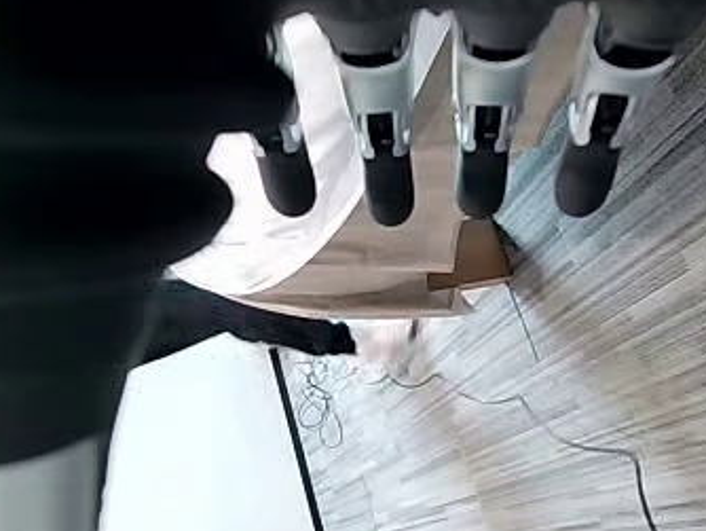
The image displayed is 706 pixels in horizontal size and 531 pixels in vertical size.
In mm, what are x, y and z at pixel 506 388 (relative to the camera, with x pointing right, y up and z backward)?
(296, -237, -1258)

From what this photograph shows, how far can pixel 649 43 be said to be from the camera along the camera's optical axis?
0.359 feet

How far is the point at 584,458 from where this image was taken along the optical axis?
42.75 inches

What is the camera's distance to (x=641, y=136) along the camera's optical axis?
88.0 cm

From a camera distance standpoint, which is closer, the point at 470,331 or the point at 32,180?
the point at 32,180

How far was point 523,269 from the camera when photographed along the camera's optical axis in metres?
1.14

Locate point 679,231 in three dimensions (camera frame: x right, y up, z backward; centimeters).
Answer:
(42.2, 4.3, -85.2)

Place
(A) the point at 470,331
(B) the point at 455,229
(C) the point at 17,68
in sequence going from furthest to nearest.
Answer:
1. (A) the point at 470,331
2. (B) the point at 455,229
3. (C) the point at 17,68

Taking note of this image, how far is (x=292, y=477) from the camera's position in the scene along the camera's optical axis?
2700 millimetres

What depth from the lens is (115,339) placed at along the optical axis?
0.08m

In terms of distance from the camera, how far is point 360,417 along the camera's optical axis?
1.97 metres

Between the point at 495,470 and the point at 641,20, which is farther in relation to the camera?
the point at 495,470

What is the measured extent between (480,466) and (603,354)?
0.50m

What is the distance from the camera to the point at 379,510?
6.514 feet

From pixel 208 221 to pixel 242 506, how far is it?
278.2 centimetres

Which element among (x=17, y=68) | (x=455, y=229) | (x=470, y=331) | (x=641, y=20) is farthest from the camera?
(x=470, y=331)

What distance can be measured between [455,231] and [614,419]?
1.422ft

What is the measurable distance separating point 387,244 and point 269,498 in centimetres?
210.6

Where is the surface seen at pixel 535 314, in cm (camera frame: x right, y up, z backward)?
(31.6, -8.5, -113.3)

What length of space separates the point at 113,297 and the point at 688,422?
97.1 cm

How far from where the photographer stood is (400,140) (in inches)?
6.75

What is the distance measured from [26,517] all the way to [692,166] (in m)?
0.89

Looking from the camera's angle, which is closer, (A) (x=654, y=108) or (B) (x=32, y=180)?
(B) (x=32, y=180)
